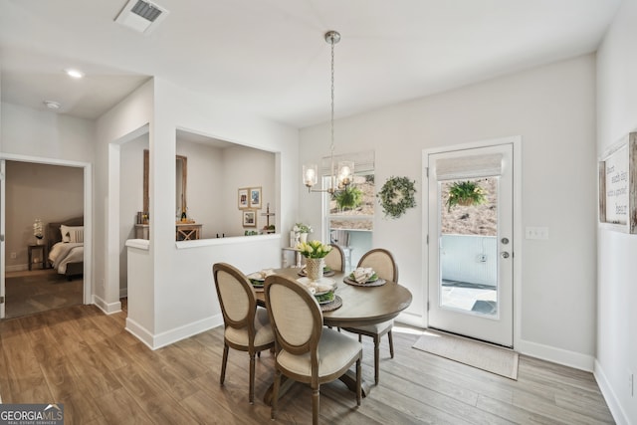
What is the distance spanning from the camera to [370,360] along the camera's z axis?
2615 millimetres

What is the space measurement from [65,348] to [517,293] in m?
4.45

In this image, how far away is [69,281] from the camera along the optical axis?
5.41m

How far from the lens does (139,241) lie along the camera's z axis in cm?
322

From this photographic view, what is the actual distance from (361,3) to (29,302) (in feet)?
18.8

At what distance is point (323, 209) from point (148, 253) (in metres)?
2.32

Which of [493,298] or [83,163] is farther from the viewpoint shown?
[83,163]

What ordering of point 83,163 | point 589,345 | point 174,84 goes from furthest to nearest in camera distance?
point 83,163 > point 174,84 > point 589,345

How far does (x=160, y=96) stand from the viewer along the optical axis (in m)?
2.90

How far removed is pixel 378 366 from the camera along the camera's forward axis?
7.58 ft

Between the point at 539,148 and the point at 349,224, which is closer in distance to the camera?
the point at 539,148

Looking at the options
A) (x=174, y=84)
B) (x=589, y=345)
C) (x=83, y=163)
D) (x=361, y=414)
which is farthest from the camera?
(x=83, y=163)

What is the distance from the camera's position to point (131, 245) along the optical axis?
327cm

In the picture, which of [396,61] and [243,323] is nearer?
[243,323]

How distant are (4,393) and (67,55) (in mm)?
2713

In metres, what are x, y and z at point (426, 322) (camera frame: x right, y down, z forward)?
(1.26, 1.29, 3.34)

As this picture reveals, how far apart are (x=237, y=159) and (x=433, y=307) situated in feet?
13.7

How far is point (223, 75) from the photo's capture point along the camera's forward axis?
2.85m

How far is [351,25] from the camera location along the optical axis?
6.89 feet

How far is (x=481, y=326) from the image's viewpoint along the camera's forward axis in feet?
9.75

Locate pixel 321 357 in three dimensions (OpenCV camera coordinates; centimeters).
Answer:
(2, 89, 176)

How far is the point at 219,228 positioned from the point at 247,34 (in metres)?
4.14

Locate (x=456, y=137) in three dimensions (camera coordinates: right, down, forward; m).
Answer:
(1.51, -0.82, 3.14)
